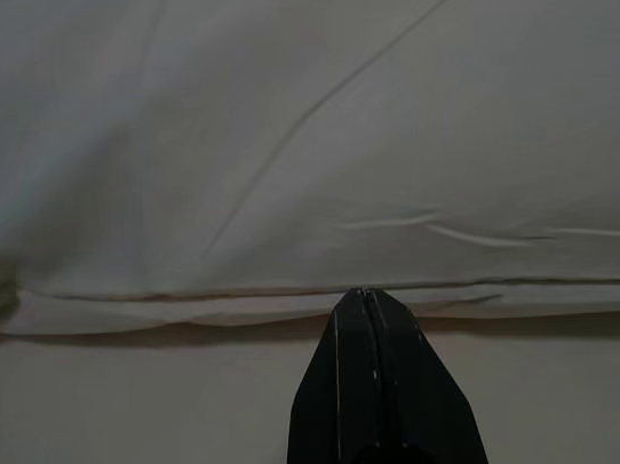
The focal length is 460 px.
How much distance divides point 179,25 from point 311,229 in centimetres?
8.2

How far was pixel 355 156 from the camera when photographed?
13.4 cm

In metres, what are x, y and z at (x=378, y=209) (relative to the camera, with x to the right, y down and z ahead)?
(0.019, -0.006, 0.132)

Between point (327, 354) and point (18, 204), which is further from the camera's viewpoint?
point (18, 204)

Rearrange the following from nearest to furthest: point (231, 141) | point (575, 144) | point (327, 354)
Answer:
point (327, 354) < point (575, 144) < point (231, 141)

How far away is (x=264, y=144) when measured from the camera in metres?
0.144

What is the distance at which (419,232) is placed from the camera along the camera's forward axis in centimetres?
13.2

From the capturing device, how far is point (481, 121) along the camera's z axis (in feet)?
0.436

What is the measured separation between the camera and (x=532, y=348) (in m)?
0.142

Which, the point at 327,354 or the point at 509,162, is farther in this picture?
the point at 509,162

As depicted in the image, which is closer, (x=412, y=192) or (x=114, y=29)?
(x=412, y=192)

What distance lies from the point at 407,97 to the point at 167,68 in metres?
0.077

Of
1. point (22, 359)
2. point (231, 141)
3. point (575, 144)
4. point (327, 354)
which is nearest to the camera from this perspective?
point (327, 354)

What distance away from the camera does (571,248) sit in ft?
0.426

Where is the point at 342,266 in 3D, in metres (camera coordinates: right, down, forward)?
(0.010, 0.010, 0.138)

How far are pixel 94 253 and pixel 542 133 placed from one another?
146mm

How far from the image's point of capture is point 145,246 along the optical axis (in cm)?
15.4

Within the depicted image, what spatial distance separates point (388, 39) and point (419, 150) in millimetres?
40

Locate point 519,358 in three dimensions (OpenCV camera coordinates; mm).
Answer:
(65, 39, 141)

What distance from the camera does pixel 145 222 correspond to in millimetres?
156

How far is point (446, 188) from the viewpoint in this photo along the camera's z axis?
0.428 feet

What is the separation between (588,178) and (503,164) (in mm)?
23

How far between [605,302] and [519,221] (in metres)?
0.035
